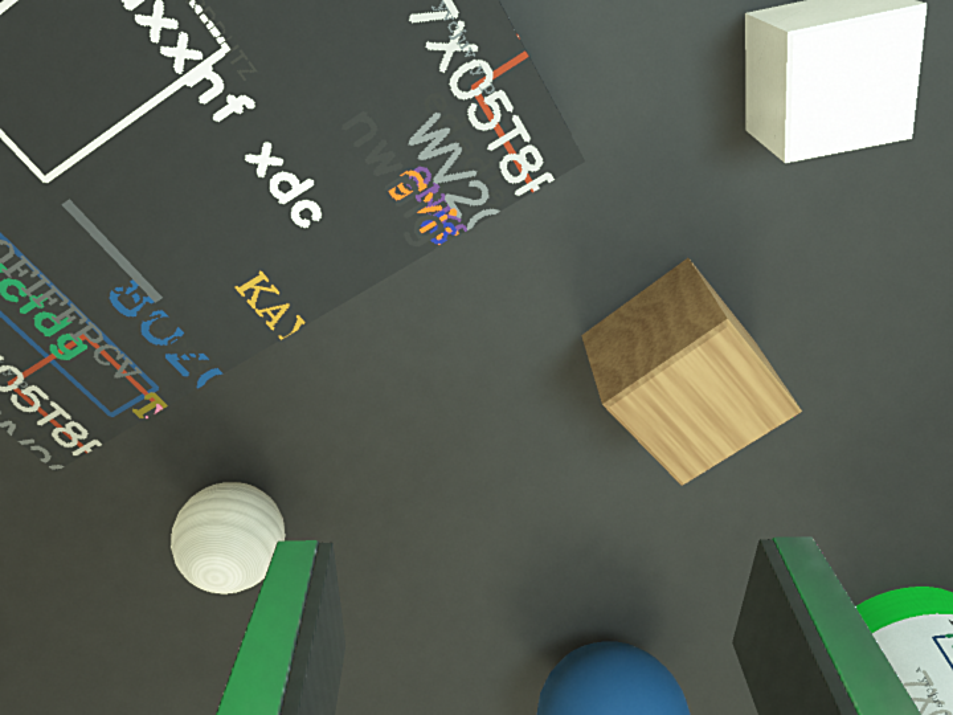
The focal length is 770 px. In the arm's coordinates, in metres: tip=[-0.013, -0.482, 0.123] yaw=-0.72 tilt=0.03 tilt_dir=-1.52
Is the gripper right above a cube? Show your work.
Cube: at (686, 375)
Spot straight below the gripper: (490, 212)
Error right in the picture ≈ 0.057 m
Error up in the picture ≈ -0.043 m
Picture right, in the arm's axes = (cos(yaw), sin(yaw)) = (cos(-0.72), sin(-0.72)) = (0.752, -0.659)
Picture up, in the arm's axes = (-sin(yaw), cos(yaw)) = (0.659, 0.752)
Move = error right · picture right + error up · picture up = 0.057 · (0.752, -0.659) + (-0.043) · (0.659, 0.752) = (0.015, -0.070) m
New position = tip + move = (-0.013, -0.482) + (0.015, -0.070) = (0.002, -0.552) m
Length of the move = √(0.015² + (-0.070)²) = 0.072 m
Lined up (within 0.02 m)? 0.072 ≥ 0.02, so no
